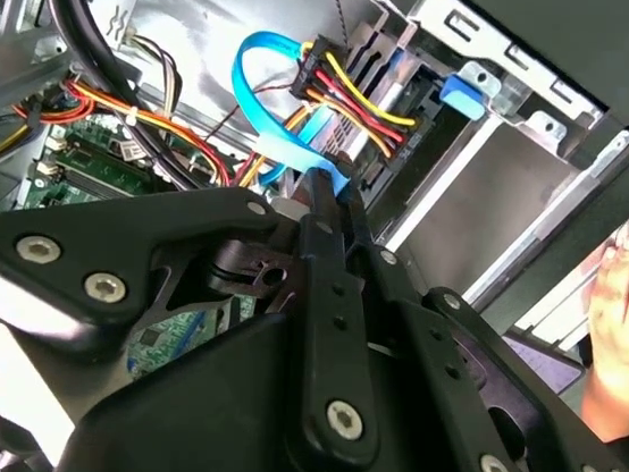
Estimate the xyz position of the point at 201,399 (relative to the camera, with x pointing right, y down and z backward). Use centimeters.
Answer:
(-1.7, 2.4, -6.5)

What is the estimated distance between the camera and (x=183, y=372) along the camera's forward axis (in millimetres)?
68

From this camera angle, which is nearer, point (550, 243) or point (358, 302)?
point (358, 302)

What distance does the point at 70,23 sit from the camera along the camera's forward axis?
6.95 inches

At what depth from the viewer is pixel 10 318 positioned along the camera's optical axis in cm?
6.5

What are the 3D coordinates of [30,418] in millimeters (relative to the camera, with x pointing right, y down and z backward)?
(-44, 28, -68)

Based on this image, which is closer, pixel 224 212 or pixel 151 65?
pixel 224 212

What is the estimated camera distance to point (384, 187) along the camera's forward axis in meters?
0.190

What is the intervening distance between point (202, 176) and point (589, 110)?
0.223m

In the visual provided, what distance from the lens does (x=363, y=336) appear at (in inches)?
3.32

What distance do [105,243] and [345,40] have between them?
260 millimetres

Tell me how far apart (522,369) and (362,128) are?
103mm

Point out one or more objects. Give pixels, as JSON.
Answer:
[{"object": "blue cable", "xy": [241, 81]}]

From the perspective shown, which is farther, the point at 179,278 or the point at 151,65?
the point at 151,65

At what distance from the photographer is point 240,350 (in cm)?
7.7

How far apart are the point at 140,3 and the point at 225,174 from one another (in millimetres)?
128

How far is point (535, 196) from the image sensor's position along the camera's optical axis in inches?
8.55

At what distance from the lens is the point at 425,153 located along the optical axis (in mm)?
182
